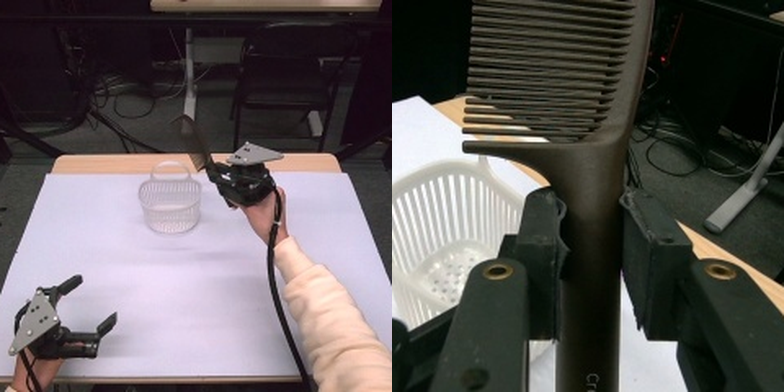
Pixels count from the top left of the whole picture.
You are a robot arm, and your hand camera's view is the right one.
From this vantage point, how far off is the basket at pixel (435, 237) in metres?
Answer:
0.279 meters.
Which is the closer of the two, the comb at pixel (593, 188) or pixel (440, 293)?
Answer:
The comb at pixel (593, 188).
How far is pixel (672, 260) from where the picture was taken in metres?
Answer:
0.074 meters.
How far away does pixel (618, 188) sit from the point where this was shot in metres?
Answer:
0.096 meters.
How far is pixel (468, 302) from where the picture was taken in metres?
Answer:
0.059 meters.
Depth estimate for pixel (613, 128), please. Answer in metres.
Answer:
0.095 meters.
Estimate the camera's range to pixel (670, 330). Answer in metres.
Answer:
0.079 meters.
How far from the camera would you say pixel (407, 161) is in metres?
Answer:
0.392 meters.
